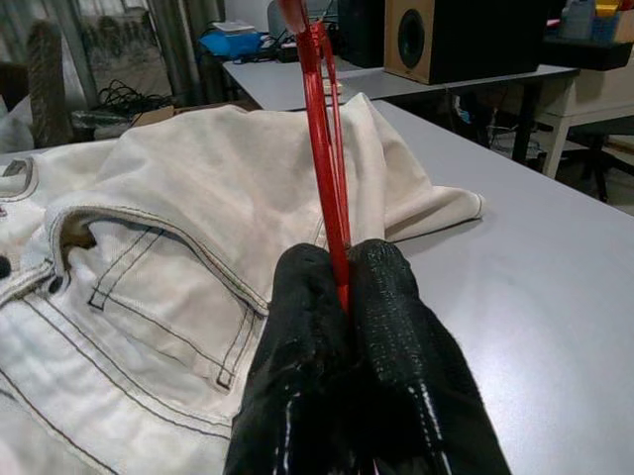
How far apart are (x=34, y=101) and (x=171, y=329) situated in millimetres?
1260

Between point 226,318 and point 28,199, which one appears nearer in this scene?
point 226,318

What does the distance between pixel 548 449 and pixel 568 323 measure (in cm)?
8.5

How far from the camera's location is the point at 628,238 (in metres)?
0.295

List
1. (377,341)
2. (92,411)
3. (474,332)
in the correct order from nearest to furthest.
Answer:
(377,341), (92,411), (474,332)

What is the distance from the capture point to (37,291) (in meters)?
0.184

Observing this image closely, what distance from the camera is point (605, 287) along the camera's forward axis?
0.823 feet

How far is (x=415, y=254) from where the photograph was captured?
0.293 metres

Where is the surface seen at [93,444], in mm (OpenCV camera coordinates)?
(-86, 80, 154)

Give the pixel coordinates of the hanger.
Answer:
(318,119)

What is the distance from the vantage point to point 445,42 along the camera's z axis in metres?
0.750

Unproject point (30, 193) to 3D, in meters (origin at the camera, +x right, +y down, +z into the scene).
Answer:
(-0.216, -0.033, 0.299)

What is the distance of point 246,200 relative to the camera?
0.249 meters

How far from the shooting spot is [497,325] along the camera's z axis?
0.229 m

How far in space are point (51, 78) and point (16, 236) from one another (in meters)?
1.106

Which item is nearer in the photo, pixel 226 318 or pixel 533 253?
pixel 226 318

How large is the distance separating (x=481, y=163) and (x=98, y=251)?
0.386m

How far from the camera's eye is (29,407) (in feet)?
0.534
